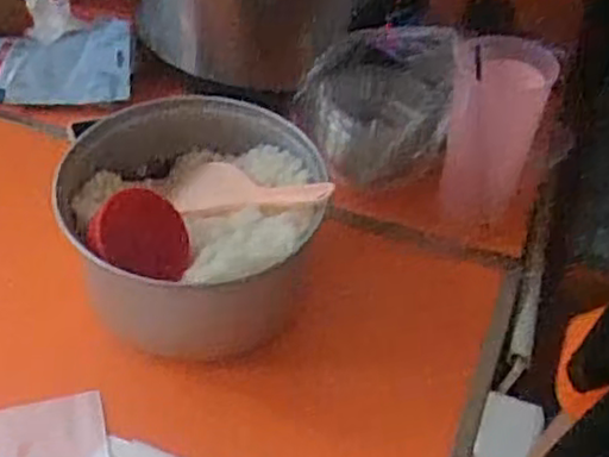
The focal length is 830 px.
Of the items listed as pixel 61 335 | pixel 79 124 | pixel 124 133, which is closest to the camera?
pixel 124 133

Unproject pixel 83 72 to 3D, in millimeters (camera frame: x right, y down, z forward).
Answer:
(-277, -197, 1038)

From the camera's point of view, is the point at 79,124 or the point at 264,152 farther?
the point at 79,124

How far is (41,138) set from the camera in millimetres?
1004

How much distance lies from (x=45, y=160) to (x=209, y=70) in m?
0.231

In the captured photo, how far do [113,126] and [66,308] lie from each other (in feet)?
1.436

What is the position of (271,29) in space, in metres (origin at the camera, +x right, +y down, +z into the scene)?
(-0.039, -0.235, 0.978)

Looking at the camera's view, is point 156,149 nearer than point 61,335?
Yes

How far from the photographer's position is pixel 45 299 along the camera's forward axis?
111.4 centimetres

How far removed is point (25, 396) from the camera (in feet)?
3.725

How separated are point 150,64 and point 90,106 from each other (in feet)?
0.313

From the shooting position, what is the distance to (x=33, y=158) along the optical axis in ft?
3.318

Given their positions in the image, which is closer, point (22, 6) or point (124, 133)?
point (124, 133)

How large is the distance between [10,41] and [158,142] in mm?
387

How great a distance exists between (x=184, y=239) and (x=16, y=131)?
355 millimetres

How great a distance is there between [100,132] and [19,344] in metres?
0.467

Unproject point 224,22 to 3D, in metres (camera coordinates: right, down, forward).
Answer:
(-0.092, -0.237, 0.953)

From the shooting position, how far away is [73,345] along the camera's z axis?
1.147 metres

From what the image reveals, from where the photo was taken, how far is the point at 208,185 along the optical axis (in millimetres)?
808

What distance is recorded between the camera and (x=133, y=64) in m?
1.044

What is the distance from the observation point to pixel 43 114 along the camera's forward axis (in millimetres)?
1007

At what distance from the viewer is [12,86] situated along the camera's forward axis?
1029mm

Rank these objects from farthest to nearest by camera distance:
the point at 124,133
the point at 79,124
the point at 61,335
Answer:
the point at 61,335
the point at 79,124
the point at 124,133
